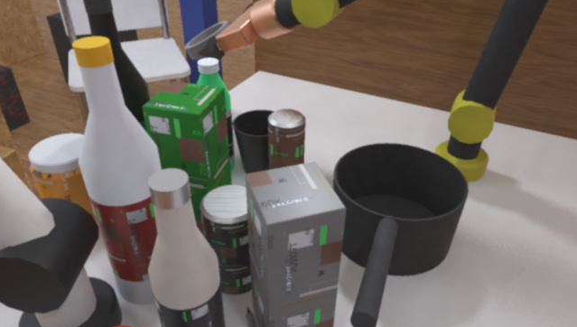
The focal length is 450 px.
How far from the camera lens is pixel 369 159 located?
65.7cm

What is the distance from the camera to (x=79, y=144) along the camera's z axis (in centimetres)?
59.5

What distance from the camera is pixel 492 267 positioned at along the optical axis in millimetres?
578

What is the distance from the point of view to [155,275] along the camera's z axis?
0.372m

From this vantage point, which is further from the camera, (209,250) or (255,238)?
(255,238)

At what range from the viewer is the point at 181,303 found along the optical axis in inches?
14.83

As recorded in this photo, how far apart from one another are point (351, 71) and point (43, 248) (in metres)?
0.752

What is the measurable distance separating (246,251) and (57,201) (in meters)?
0.199

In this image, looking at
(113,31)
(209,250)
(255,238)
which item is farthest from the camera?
(113,31)

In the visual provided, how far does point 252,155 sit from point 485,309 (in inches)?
15.23

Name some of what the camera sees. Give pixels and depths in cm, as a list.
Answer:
- bottle (186, 283): 36.8 cm
- can (228, 236): 47.9 cm
- pot (395, 194): 69.2 cm
- box (191, 136): 51.6 cm

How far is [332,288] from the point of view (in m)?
0.434

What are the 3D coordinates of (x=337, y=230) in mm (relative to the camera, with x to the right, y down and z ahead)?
(43, 59, 391)

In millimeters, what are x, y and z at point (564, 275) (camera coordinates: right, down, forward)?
(352, 142, 569)

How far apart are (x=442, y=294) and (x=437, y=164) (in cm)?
18.0

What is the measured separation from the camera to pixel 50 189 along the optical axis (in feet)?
1.878

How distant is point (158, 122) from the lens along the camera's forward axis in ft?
1.700
